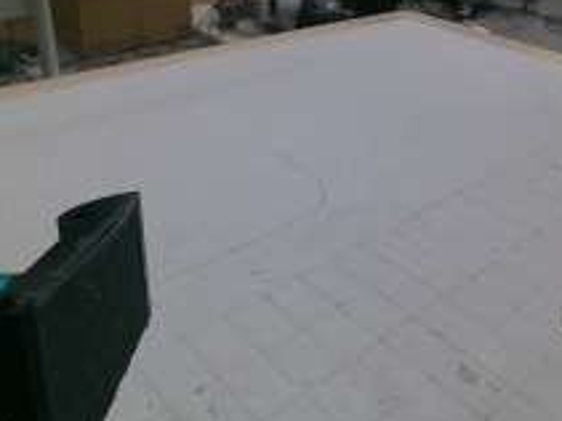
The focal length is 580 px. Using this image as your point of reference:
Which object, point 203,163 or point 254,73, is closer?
point 203,163

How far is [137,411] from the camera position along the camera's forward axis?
19.2 centimetres

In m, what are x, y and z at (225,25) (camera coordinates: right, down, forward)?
(-0.253, -0.844, 2.631)

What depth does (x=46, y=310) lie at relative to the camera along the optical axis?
68mm

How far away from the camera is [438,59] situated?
0.517 meters

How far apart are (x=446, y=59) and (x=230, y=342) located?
1.283 ft

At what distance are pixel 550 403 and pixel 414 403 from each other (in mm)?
49

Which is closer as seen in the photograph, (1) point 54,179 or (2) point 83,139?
(1) point 54,179

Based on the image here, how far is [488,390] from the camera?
0.666ft

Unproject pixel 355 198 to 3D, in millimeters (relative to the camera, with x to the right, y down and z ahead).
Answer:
(40, -6, 308)

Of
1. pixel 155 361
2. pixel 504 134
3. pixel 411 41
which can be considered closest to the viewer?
pixel 155 361

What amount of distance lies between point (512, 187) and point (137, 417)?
0.784 ft

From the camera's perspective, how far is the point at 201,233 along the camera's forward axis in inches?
10.89

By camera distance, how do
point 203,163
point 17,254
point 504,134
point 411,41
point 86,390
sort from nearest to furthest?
point 86,390 → point 17,254 → point 203,163 → point 504,134 → point 411,41

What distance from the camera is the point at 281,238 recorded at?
27.6cm

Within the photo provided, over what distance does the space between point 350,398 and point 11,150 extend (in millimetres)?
247

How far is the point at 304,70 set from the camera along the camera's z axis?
0.472 m

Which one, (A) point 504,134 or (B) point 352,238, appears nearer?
(B) point 352,238

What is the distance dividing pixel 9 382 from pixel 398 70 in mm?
457

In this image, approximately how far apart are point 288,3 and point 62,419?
2568 mm

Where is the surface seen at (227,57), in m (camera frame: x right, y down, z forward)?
(-0.045, -0.130, 0.492)

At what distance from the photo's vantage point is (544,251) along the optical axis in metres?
0.274

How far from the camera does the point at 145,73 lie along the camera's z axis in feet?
1.481
